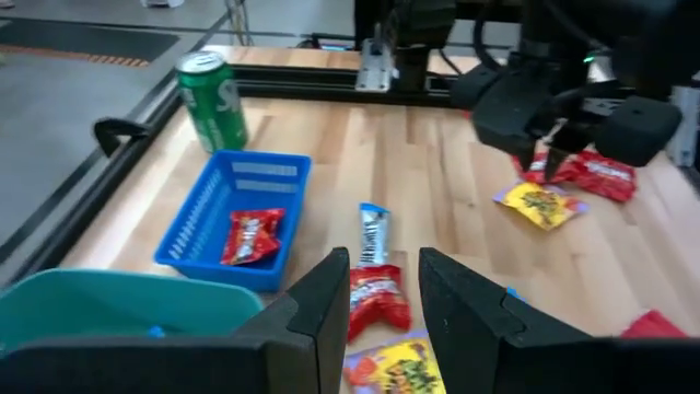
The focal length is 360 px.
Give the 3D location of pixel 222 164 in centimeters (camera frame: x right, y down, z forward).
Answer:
(-14.9, -4.1, 40.5)

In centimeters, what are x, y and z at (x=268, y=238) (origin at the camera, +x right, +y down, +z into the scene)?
(-8.6, 3.8, 35.9)

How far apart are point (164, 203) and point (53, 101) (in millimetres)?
2358

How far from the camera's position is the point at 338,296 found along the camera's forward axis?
7.6 centimetres

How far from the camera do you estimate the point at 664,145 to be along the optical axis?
0.829 ft

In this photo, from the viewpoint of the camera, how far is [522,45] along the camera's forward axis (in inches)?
11.08

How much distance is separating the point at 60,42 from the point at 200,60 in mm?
3157

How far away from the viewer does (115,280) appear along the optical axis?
0.27 metres

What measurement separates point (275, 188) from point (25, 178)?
6.226 ft

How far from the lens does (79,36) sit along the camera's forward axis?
106.03 inches

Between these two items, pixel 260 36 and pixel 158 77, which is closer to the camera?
pixel 158 77

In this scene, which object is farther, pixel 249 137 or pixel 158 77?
pixel 158 77

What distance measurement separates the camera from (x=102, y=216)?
1.340 feet

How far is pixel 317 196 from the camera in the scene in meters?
0.43

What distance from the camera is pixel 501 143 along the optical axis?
273 millimetres

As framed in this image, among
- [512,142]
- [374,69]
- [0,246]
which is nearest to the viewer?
[512,142]

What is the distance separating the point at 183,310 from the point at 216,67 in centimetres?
26.6

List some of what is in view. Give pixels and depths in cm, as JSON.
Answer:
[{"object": "red candy", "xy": [376, 301], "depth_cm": 31.5}]
